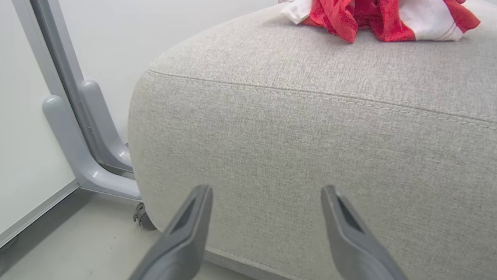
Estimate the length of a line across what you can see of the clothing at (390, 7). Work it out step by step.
Actual span ≈ 17.8 cm
Edge pixels: (285, 7), (465, 7)
Apparent span = 465 - 285 = 180 px
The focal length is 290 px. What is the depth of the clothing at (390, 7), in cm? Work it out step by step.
Depth = focal length × actual span / apparent span = 290 × 17.8 / 180 = 28.7 cm
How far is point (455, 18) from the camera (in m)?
0.26
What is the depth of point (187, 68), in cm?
29.3
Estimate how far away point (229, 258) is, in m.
0.37
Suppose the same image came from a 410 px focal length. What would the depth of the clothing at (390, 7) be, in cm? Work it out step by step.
Depth = focal length × actual span / apparent span = 410 × 17.8 / 180 = 40.5 cm
